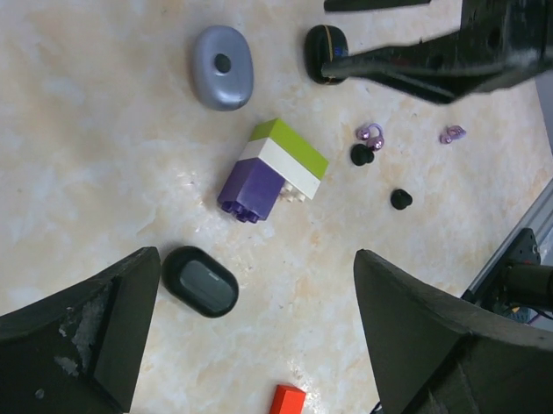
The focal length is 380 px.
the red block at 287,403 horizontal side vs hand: Right
